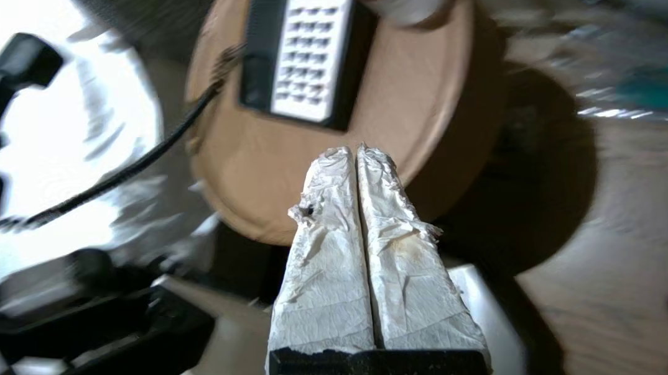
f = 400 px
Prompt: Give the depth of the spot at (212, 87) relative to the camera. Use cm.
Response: 52.8 cm

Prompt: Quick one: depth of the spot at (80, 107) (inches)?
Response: 25.3 in

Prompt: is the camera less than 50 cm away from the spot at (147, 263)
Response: nope

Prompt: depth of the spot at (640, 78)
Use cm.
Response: 67.5 cm

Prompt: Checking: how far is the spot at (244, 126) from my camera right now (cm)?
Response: 50.6 cm

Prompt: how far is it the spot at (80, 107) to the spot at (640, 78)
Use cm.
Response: 93.7 cm

